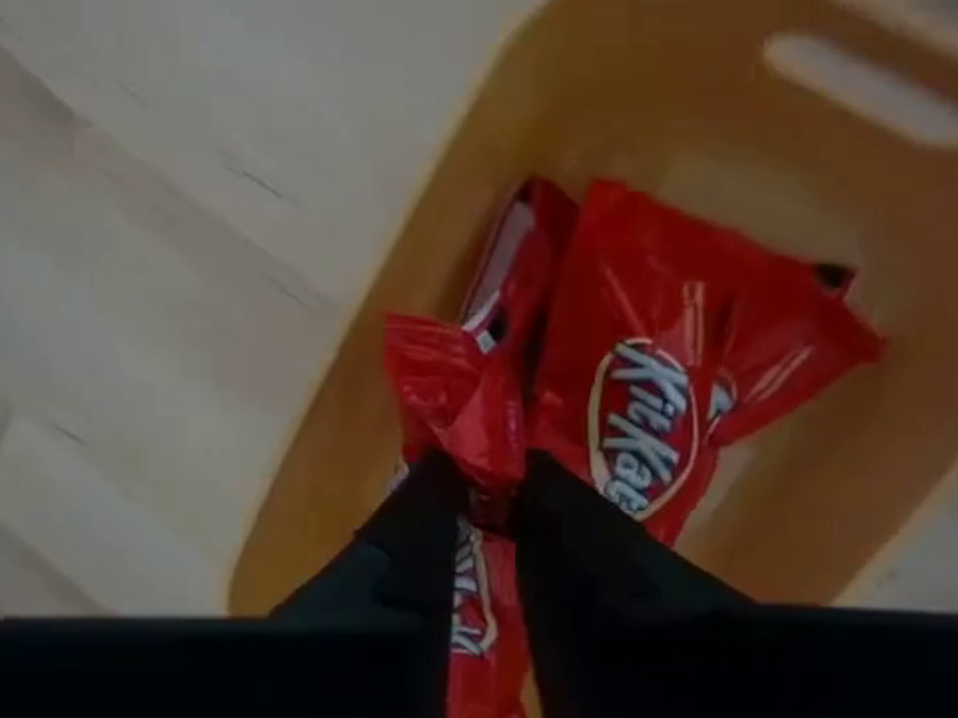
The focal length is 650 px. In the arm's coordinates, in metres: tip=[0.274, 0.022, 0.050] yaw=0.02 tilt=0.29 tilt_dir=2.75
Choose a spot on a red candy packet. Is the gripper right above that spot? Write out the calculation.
Red candy packet: pixel (452, 385)
Going straight down, the gripper lands at: (513, 388)
Offset right in the picture ≈ -0.004 m
Offset up in the picture ≈ 0.015 m
Picture right, in the arm's axes = (cos(yaw), sin(yaw)) = (cos(0.02), sin(0.02)) = (1.000, 0.020)
Picture up, in the arm's axes = (-sin(yaw), cos(yaw)) = (-0.020, 1.000)
Move = offset right · picture right + offset up · picture up = -0.004 · (1.000, 0.020) + 0.015 · (-0.020, 1.000) = (-0.004, 0.015) m
New position = tip + move = (0.274, 0.022) + (-0.004, 0.015) = (0.270, 0.037) m
Distance to move = √((-0.004)² + 0.015²) = 0.016 m
Lined up (within 0.02 m)? 0.016 < 0.02, so yes
